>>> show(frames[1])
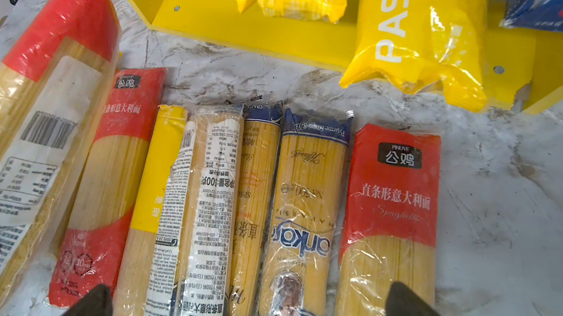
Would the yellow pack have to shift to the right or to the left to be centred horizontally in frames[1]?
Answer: left
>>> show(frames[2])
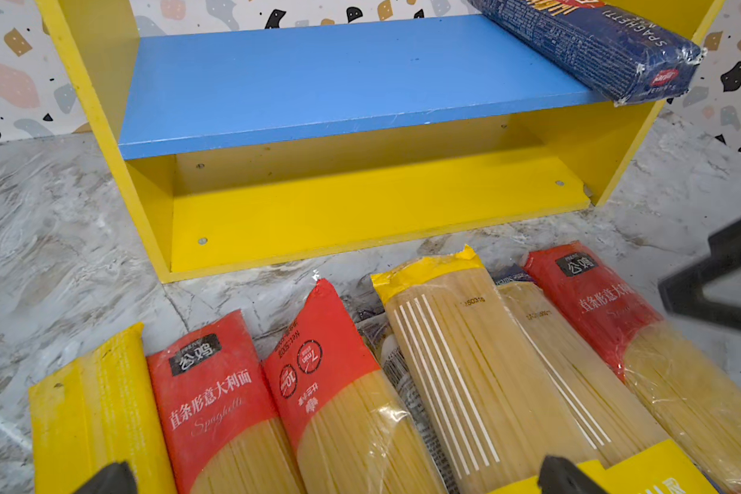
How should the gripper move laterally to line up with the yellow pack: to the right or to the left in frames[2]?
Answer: left
